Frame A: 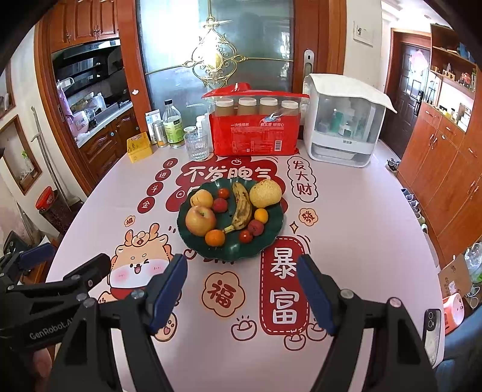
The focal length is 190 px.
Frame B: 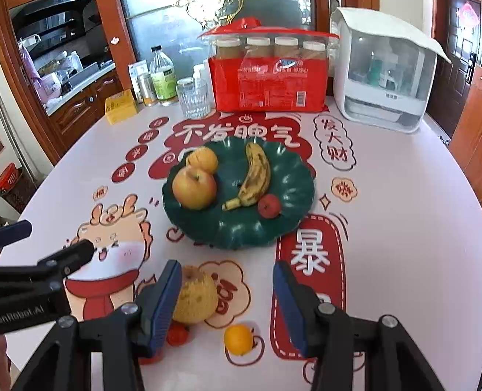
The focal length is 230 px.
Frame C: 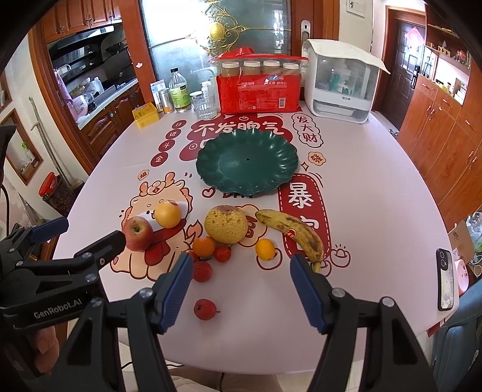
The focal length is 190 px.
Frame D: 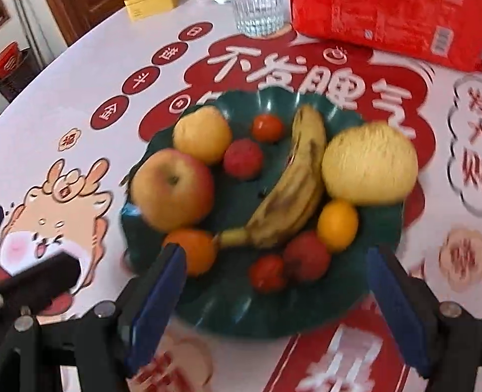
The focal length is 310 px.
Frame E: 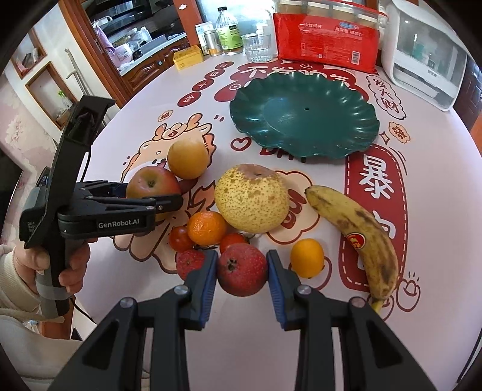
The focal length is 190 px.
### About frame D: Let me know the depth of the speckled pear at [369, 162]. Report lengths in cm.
Around 19.2 centimetres.

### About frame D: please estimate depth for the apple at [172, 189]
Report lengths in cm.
Close to 22.2 centimetres.

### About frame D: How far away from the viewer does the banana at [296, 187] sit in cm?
The camera is 22.2 centimetres from the banana at [296, 187].

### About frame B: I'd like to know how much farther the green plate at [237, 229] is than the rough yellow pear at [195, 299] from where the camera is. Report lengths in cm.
It's 10.8 centimetres farther away.

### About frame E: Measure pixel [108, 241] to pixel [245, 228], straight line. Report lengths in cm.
Around 21.9 centimetres, point to point.

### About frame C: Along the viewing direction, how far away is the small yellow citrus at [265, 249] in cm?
Looks like 28.5 centimetres.

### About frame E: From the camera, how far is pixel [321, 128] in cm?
I'd estimate 23.2 centimetres.

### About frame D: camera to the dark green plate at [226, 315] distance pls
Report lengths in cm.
Looks like 21.0 centimetres.

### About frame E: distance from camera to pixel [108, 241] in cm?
22.5 centimetres.

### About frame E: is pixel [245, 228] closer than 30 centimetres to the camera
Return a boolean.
True

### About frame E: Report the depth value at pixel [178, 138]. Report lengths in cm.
I'd say 28.9 centimetres.

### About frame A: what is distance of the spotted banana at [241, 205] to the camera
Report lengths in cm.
It's roughly 40.5 centimetres from the lens.

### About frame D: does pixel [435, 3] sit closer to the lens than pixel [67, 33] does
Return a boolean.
True

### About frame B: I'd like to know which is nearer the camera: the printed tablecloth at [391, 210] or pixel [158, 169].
Should be the printed tablecloth at [391, 210].

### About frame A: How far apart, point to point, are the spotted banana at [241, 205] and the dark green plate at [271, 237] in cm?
My estimate is 9.7 centimetres.

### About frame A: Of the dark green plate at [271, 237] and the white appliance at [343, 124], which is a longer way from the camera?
I'd go with the white appliance.

